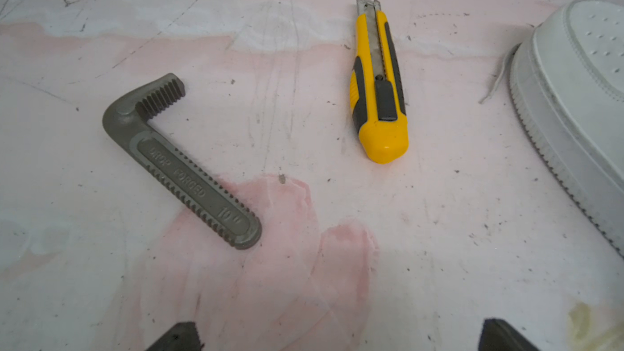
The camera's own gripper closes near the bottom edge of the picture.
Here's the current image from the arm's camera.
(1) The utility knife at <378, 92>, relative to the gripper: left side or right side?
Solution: Looks like right.
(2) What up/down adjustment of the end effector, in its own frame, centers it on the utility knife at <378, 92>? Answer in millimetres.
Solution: I'd say 42 millimetres up.
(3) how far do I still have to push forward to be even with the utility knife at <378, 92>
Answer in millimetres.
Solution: 129 millimetres from the fingertips.
